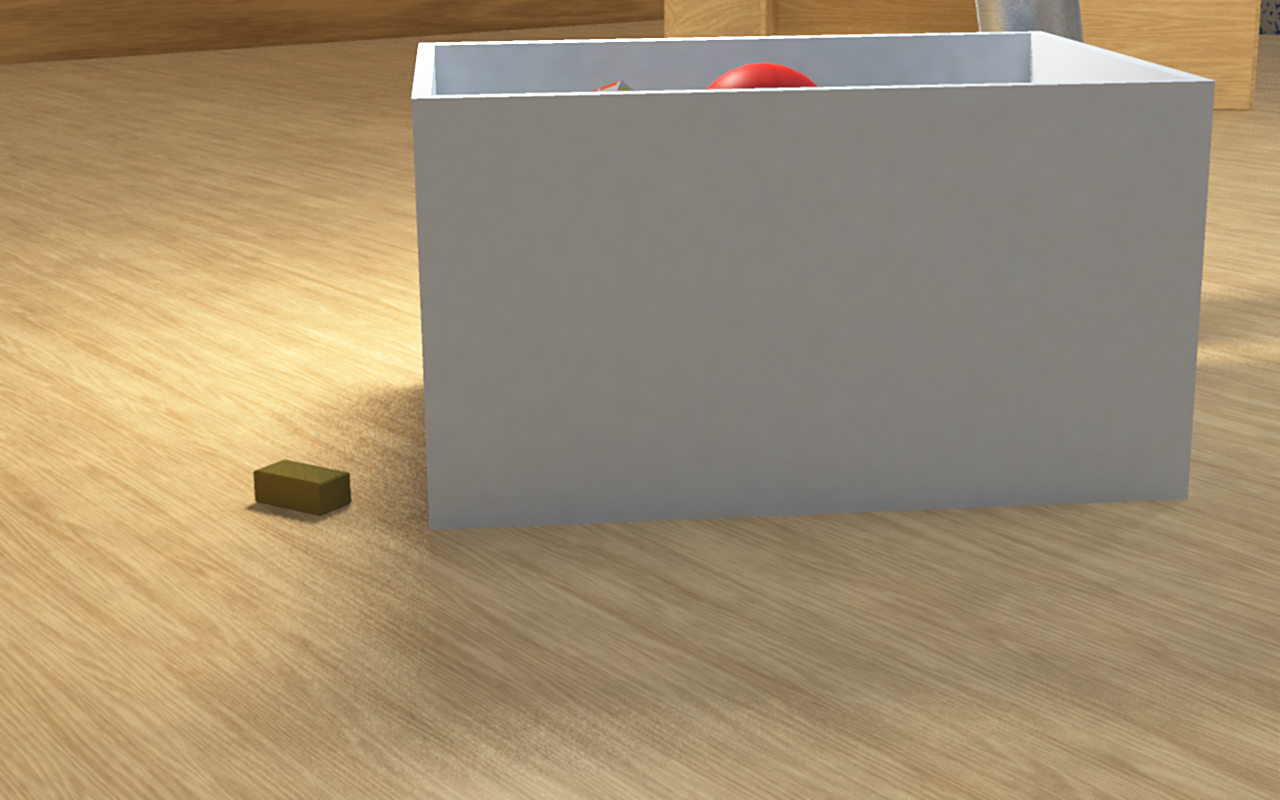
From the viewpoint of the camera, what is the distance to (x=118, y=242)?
1.79 m

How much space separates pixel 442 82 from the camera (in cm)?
123.9

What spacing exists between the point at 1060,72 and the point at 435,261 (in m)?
0.45

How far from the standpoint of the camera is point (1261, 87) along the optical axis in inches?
113.29

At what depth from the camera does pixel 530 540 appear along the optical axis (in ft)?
3.26

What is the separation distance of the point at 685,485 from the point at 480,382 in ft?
0.39

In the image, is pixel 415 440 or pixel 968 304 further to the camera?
pixel 415 440

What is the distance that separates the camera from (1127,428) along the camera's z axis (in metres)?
1.03

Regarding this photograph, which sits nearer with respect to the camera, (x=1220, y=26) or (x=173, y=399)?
(x=173, y=399)

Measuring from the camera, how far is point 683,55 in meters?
1.25

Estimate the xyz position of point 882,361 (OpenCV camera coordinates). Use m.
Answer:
(0.124, -0.020, 1.009)

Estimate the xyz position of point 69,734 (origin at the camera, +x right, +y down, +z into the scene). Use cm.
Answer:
(-22.5, 13.2, 77.7)

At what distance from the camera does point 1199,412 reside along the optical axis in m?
1.21

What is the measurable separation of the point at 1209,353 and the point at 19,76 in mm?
2393

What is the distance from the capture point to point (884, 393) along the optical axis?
3.327ft

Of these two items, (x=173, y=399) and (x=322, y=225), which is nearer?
(x=173, y=399)

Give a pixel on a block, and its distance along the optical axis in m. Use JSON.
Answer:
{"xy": [302, 487], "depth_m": 1.035}

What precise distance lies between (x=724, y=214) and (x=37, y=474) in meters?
0.42
